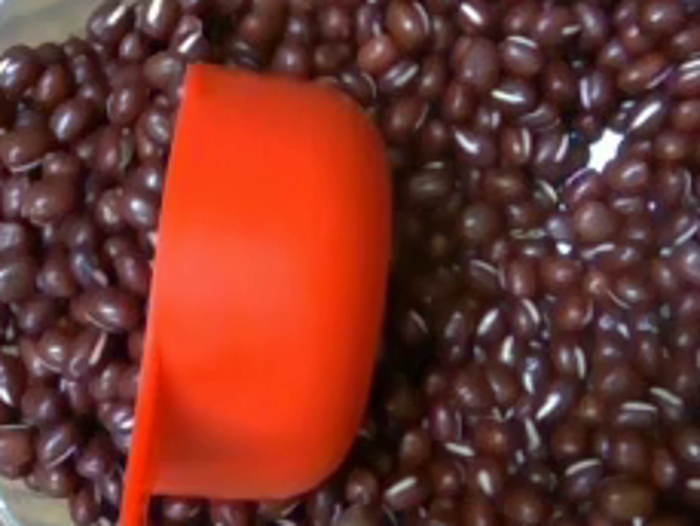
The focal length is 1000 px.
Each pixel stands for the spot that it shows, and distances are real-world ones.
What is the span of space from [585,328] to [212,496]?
0.06 meters

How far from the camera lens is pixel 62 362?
0.489 feet

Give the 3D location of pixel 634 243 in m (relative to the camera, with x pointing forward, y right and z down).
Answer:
(0.149, 0.038, -0.002)

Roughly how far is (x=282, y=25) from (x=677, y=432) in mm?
83

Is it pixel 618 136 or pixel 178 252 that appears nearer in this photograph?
pixel 178 252

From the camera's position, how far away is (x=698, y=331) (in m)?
0.15

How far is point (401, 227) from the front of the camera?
0.15m

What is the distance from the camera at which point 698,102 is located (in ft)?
0.48

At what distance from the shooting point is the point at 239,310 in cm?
12.9

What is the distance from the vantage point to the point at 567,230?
0.15 meters

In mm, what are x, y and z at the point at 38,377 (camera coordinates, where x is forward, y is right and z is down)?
(152, -50, 18)

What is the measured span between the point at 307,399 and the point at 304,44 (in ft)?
0.19

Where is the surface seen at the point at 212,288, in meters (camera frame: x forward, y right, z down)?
(0.128, -0.018, 0.003)

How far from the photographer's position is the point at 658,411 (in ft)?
0.48

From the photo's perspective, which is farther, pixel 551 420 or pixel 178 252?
pixel 551 420

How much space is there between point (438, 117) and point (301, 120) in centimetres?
2.6

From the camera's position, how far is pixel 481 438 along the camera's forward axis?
0.496 ft

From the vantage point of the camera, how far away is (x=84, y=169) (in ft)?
0.51

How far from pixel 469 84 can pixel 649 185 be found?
29mm

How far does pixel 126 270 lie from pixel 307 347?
0.04 metres
